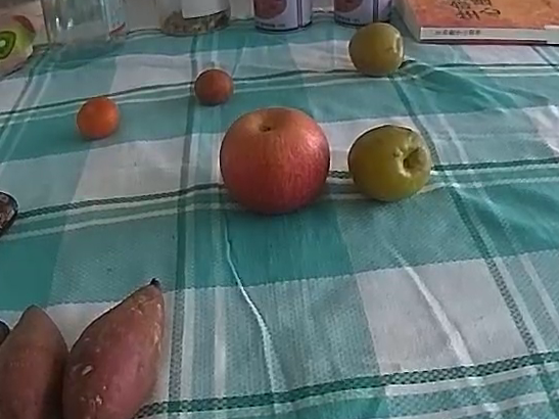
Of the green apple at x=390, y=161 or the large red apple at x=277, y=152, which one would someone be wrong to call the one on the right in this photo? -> The large red apple
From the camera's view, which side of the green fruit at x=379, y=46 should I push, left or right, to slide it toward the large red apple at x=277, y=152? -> Right
